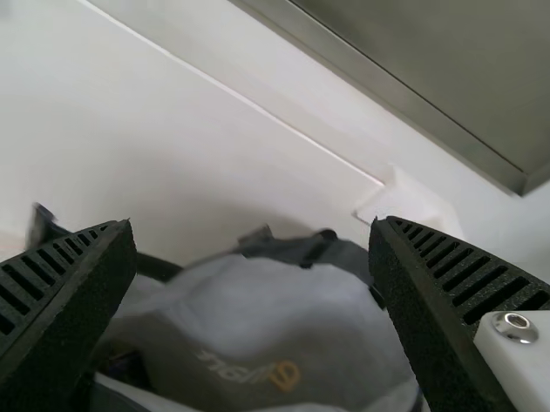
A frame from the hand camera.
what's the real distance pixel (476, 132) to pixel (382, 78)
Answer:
approx. 16cm
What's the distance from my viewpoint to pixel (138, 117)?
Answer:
approx. 34cm
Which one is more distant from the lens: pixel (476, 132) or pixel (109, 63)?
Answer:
pixel (476, 132)
